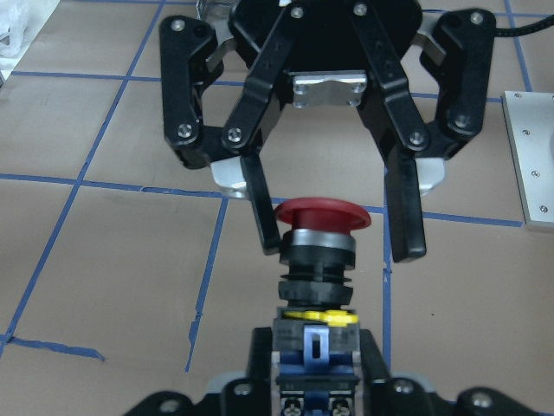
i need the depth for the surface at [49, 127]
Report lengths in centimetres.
approx. 69.5 cm
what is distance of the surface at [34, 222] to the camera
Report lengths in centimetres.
approx. 60.1 cm
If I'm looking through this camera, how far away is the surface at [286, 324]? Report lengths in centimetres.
approx. 13.2 cm
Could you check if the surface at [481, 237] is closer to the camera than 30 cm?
no
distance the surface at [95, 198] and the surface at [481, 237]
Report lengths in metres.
approx. 0.568 m
